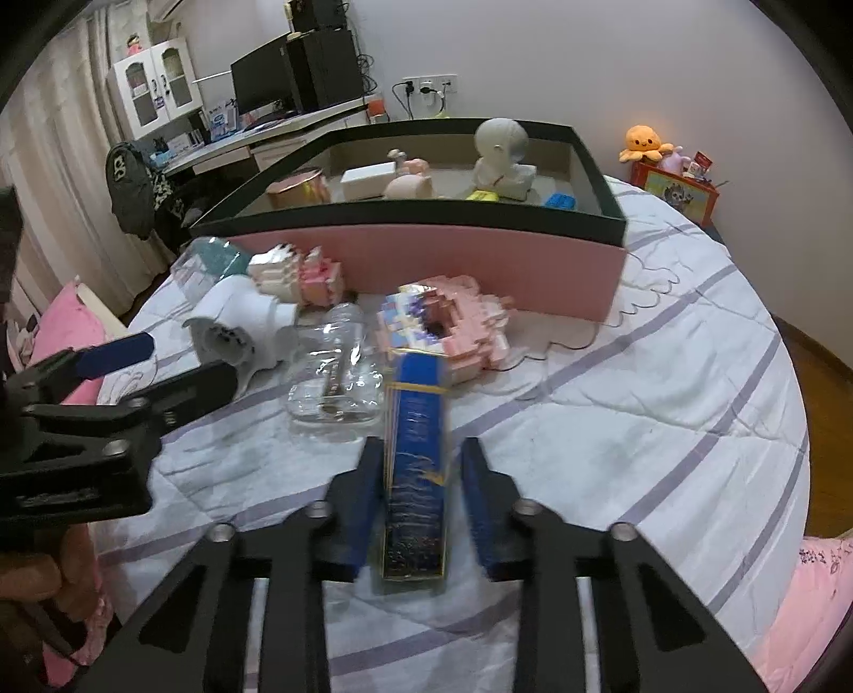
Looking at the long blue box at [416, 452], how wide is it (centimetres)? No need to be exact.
Roughly 2 centimetres.

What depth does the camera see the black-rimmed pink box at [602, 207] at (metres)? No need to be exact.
Roughly 0.15 metres.

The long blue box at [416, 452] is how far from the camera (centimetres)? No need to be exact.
Roughly 11 centimetres.

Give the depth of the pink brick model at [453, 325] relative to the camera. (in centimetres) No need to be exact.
Roughly 14 centimetres.

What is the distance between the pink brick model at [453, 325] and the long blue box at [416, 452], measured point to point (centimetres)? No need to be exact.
Roughly 6 centimetres.

